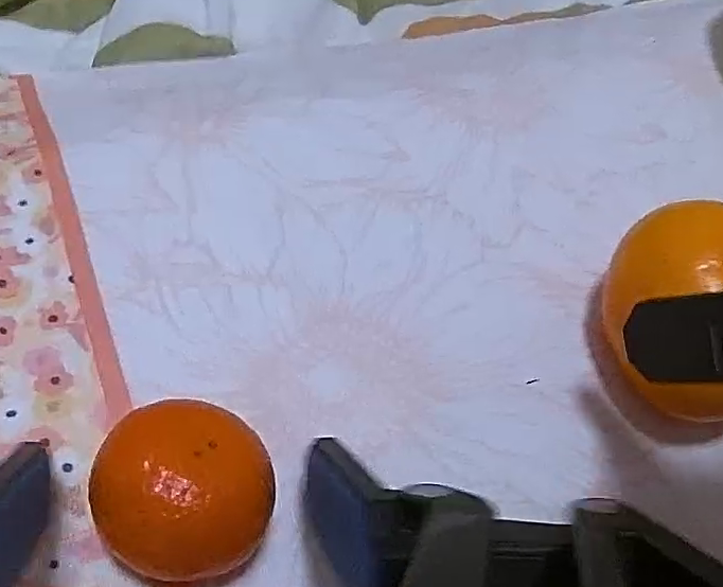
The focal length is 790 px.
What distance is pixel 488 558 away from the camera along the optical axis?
0.318ft

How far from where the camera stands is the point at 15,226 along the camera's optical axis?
7.71 inches

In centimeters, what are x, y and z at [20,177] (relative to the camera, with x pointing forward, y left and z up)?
(20.5, 9.4, 3.3)

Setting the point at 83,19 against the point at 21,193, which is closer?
the point at 21,193

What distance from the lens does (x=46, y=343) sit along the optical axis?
180 mm

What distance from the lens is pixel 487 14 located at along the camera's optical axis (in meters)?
0.569

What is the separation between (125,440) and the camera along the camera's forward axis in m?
0.144

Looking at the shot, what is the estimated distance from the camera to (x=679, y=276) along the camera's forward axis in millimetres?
184

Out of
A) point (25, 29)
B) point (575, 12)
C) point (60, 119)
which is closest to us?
point (60, 119)

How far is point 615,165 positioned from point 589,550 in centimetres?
19.4

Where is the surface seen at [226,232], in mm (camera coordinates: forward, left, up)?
(210, 36, 16)

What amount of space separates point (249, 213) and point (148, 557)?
0.104 metres

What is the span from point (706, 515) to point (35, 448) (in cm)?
17.0

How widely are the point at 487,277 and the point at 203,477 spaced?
109 mm

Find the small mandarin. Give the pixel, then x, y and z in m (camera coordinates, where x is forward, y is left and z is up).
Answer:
(182, 492), at (0.141, 0.032, -0.037)

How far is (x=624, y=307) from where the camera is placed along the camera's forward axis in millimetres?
195

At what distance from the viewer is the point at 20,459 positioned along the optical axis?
0.129 meters

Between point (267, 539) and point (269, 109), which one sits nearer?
point (267, 539)
